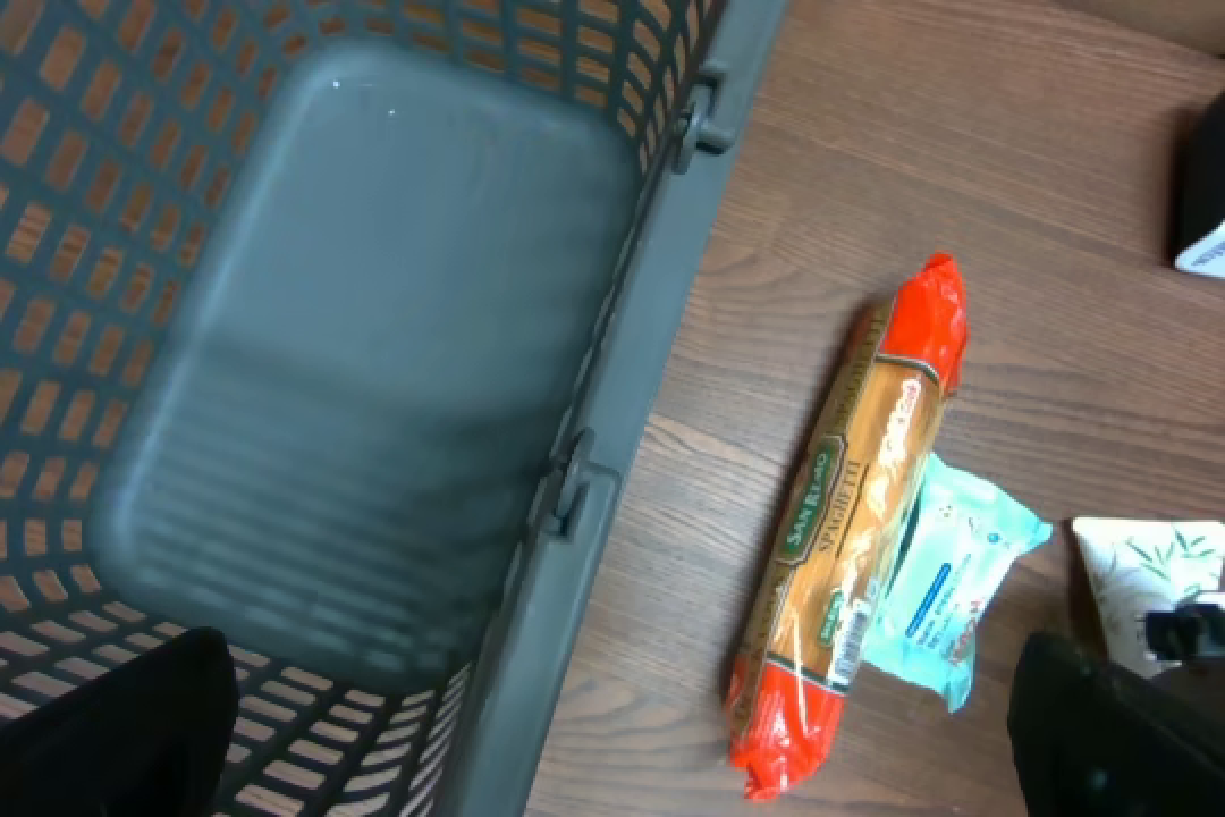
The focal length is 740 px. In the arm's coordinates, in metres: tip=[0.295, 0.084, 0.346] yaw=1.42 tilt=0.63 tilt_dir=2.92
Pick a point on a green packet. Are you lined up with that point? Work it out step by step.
Green packet: pixel (974, 529)
Going straight down, the gripper lands at: (579, 569)
Error right in the picture ≈ 0.227 m
Error up in the picture ≈ 0.024 m
Picture right, in the arm's axes = (cos(yaw), sin(yaw)) = (cos(1.42), sin(1.42)) = (0.150, 0.989)
Picture up, in the arm's axes = (-sin(yaw), cos(yaw)) = (-0.989, 0.150)
Move = error right · picture right + error up · picture up = 0.227 · (0.150, 0.989) + 0.024 · (-0.989, 0.150) = (0.010, 0.228) m
Target = tip + move = (0.295, 0.084) + (0.010, 0.228) = (0.305, 0.312) m
Distance to move = √(0.010² + 0.228²) = 0.228 m
Lined up (within 0.02 m)? 0.228 ≥ 0.02, so no
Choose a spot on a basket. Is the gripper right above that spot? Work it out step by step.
Basket: pixel (298, 234)
Going straight down, the gripper lands at: (579, 569)
Error right in the picture ≈ -0.172 m
Error up in the picture ≈ 0.195 m
Picture right, in the arm's axes = (cos(yaw), sin(yaw)) = (cos(1.42), sin(1.42)) = (0.150, 0.989)
Picture up, in the arm's axes = (-sin(yaw), cos(yaw)) = (-0.989, 0.150)
Move = error right · picture right + error up · picture up = -0.172 · (0.150, 0.989) + 0.195 · (-0.989, 0.150) = (-0.219, -0.141) m
Target = tip + move = (0.295, 0.084) + (-0.219, -0.141) = (0.076, -0.057) m
Distance to move = √((-0.219)² + (-0.141)²) = 0.260 m
Lined up (within 0.02 m)? 0.260 ≥ 0.02, so no
